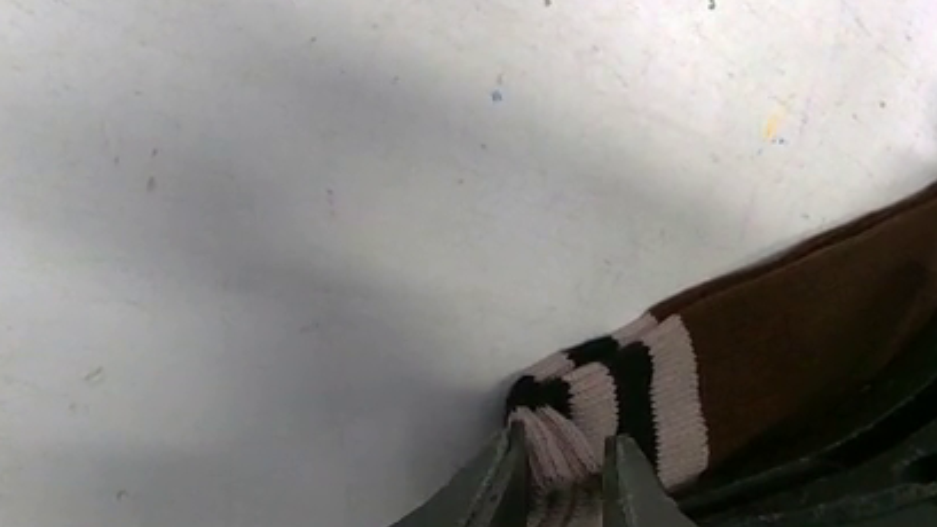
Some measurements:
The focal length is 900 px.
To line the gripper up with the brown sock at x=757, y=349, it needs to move 4cm to the right.
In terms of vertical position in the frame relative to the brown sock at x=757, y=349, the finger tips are further down.
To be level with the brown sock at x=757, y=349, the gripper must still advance 4cm.
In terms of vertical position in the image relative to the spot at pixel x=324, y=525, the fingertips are further up.
